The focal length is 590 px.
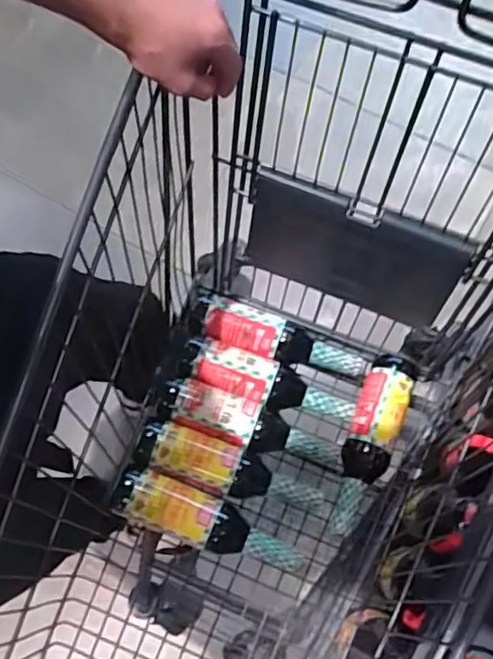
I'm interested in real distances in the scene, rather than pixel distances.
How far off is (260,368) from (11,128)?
3.978 feet

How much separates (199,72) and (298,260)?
291mm

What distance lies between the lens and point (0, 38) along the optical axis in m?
1.534

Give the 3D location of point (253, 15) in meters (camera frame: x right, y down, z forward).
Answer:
(0.007, -0.295, 0.564)

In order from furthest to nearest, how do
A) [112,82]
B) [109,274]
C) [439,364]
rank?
[112,82] > [439,364] > [109,274]

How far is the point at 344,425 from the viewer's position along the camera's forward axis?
2.691 ft

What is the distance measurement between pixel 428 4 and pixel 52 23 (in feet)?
3.988

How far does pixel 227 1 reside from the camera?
1.872ft

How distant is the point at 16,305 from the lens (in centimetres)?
54.9

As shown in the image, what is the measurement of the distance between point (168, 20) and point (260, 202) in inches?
10.52

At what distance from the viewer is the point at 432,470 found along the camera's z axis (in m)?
0.984

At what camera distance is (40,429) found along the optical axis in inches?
20.46

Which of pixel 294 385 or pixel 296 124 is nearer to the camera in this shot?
pixel 296 124

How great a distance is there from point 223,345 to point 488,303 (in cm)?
35.6

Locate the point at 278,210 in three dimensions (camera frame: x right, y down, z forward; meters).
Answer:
(0.038, -0.143, 0.716)

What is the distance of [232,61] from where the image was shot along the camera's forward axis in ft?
1.752

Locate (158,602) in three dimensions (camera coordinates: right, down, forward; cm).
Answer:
(-16.2, 50.5, 107.1)

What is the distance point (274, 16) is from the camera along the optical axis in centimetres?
54.9

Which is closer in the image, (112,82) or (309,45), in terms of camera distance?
(309,45)

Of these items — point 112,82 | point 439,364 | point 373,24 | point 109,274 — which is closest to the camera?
point 373,24

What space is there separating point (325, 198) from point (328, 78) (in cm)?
14.2

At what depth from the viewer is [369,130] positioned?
0.596 m
